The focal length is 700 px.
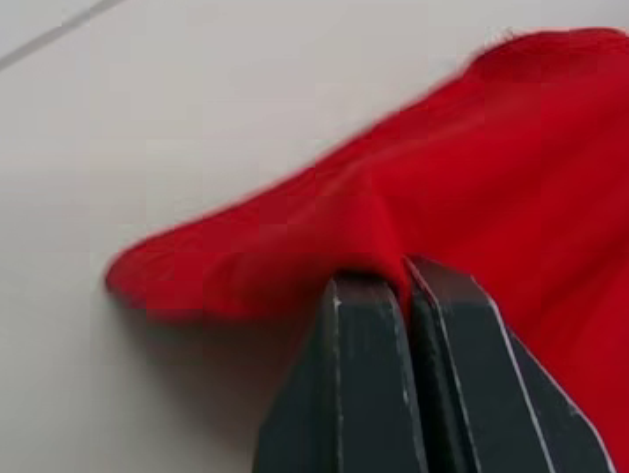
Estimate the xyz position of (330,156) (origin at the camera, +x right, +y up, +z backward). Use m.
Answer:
(0.004, 0.019, -0.161)

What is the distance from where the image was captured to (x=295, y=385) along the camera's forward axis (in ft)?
0.22

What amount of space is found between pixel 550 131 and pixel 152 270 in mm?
78

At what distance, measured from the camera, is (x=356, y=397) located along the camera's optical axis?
2.44 inches

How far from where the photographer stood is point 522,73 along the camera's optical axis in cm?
15.3

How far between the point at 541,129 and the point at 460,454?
0.262ft

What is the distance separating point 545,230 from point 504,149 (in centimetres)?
1.6

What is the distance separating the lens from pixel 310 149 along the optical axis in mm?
164

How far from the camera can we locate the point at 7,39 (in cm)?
18.9

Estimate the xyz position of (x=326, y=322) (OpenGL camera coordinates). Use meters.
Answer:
(0.001, -0.009, -0.071)

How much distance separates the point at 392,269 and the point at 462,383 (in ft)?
0.07

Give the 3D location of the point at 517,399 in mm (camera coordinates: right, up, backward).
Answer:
(19, -15, -64)

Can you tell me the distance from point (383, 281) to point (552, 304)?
0.05 metres

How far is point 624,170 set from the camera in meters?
0.13

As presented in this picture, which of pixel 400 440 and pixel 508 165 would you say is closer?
pixel 400 440

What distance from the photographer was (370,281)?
7.9 cm

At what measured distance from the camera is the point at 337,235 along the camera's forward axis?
8.9 cm

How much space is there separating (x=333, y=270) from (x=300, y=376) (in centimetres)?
2.0

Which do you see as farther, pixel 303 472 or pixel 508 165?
pixel 508 165

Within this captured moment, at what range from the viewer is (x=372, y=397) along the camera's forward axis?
6.2cm
